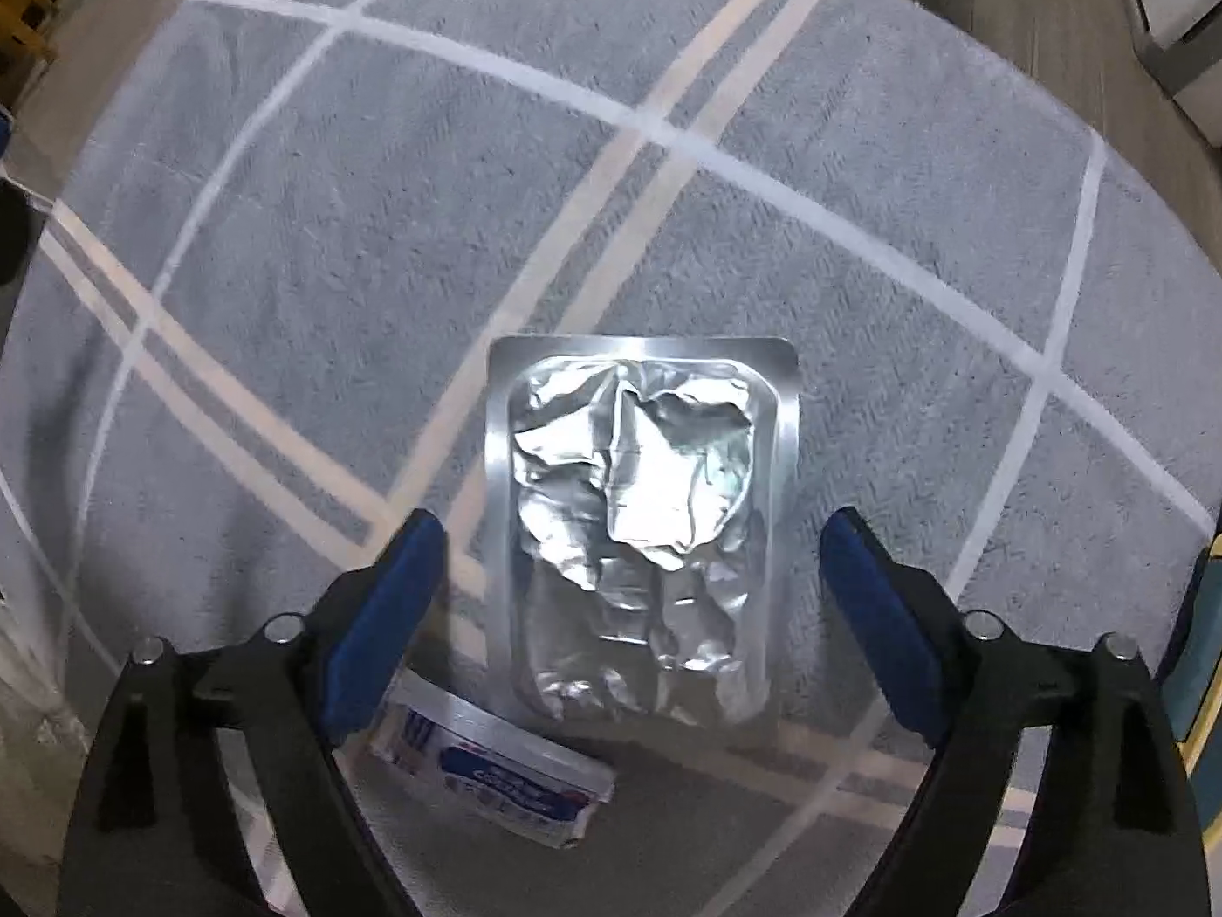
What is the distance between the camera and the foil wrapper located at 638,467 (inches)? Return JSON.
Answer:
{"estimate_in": 4.4}
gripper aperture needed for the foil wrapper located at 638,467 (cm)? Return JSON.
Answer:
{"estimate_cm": 5.9}
